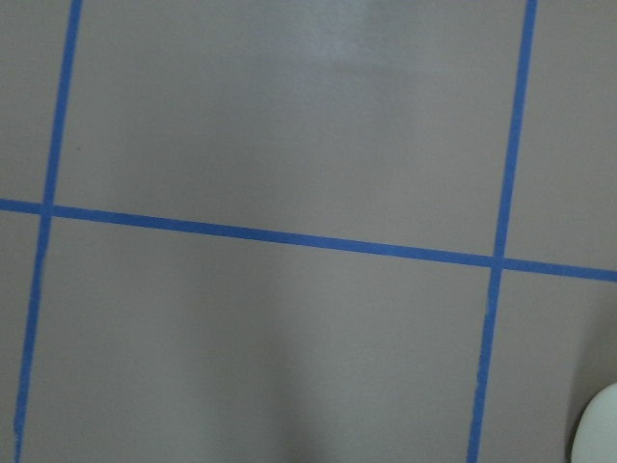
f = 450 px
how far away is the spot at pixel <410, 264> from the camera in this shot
39.5 cm
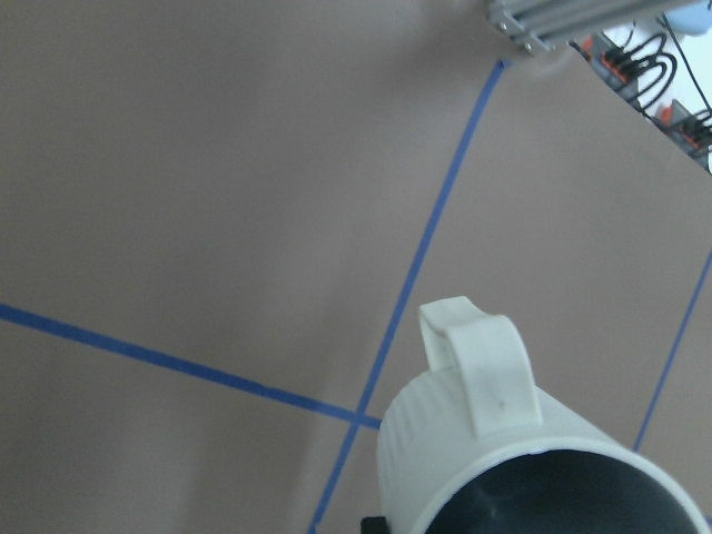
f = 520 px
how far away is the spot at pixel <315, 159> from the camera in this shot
42.1 cm
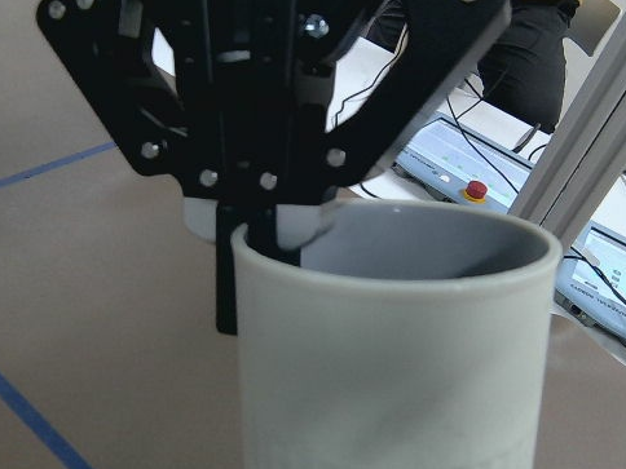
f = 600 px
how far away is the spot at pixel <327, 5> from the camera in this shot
14.7 cm
